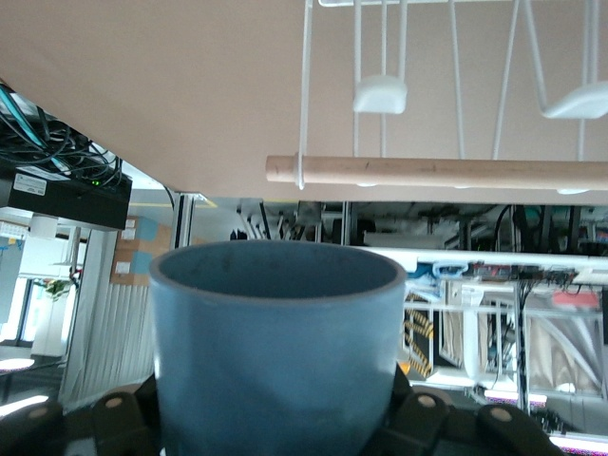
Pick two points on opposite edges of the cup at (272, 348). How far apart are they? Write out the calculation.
Actual size ≈ 6.1 cm
Edges: (155, 348), (397, 348)
Size in the image = 397 - 155 = 242 px
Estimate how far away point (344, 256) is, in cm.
13.3
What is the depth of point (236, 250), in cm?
13.2
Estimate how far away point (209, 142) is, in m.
0.594
